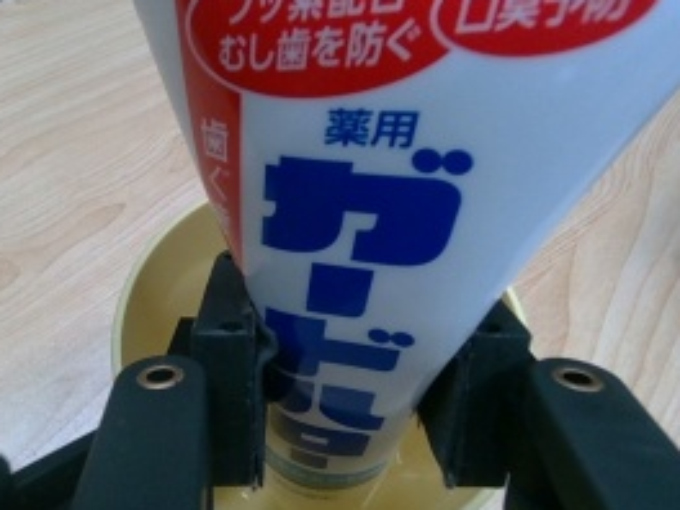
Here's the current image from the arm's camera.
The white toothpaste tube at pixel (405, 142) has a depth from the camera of 52 mm.
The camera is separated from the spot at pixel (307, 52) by 47 mm.
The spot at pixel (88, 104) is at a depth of 277 mm.
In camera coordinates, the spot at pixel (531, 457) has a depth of 75 mm.
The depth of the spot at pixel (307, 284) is 69 mm.
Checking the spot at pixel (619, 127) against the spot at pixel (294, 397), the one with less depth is the spot at pixel (619, 127).
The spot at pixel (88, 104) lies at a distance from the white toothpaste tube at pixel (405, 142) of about 272 mm.
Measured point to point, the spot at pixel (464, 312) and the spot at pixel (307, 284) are 19 mm apart.
